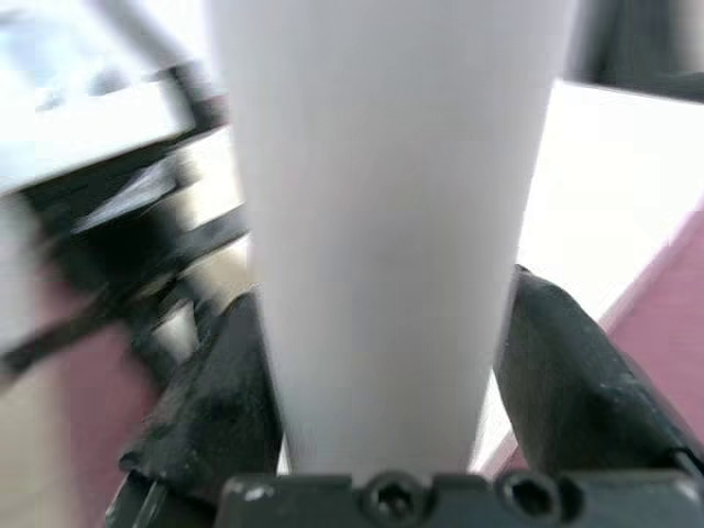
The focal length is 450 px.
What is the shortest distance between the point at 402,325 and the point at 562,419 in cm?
2.8

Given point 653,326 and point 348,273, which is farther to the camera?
point 653,326

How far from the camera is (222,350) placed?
67 mm

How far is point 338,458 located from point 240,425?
0.016 meters

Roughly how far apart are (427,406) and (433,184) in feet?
0.100

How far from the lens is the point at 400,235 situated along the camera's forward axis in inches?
2.23

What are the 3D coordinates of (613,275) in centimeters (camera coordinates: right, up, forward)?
(16.3, -1.1, 27.9)

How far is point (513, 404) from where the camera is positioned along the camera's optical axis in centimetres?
7.6

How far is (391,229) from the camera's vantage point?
57 millimetres

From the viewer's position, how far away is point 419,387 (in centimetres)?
6.0

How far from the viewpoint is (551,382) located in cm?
6.5

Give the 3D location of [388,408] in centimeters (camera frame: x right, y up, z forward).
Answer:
(0.5, -2.1, 6.1)

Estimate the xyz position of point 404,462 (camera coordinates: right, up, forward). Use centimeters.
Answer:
(0.8, -3.1, 6.7)

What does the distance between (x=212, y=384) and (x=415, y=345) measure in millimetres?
28

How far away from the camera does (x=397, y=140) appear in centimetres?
5.3

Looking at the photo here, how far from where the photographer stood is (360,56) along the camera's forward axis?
0.049 metres

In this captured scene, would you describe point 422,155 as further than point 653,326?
No

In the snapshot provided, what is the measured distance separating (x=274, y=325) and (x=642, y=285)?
29.4cm

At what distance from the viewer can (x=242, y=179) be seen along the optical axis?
0.198ft

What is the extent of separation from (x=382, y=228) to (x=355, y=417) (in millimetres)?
27
